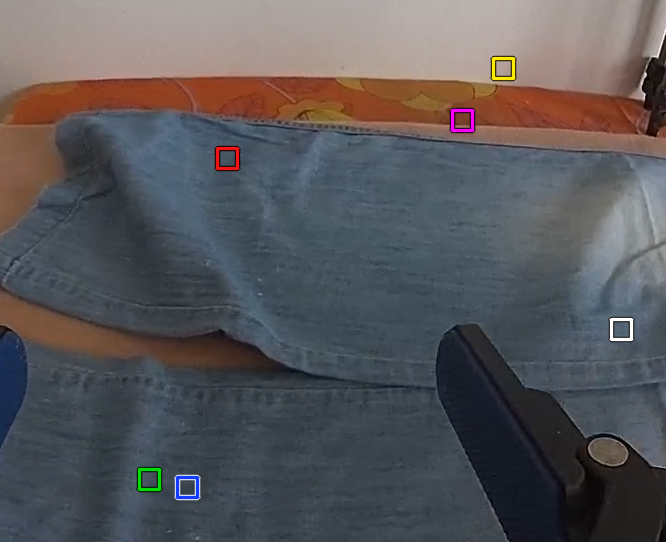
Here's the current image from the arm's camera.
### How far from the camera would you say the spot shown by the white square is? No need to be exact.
Its depth is about 0.33 m.

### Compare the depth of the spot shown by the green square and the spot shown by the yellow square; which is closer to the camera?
The spot shown by the green square, it seems.

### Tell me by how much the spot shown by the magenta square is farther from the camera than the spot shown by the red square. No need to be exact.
0.07 m.

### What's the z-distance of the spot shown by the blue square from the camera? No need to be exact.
The spot shown by the blue square sits about 0.27 m away.

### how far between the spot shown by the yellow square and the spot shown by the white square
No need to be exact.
Roughly 0.32 m.

